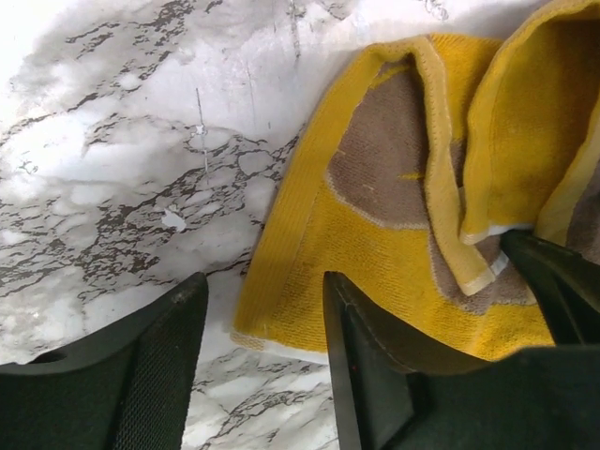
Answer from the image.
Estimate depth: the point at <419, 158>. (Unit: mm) About 169mm.
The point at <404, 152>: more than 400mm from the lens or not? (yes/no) No.
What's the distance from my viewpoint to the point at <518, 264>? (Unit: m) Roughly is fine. About 0.18m.
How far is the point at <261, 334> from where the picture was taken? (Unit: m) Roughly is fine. About 0.16m.
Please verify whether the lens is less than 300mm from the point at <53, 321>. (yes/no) Yes.
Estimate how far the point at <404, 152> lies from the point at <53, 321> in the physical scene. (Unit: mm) About 144mm.
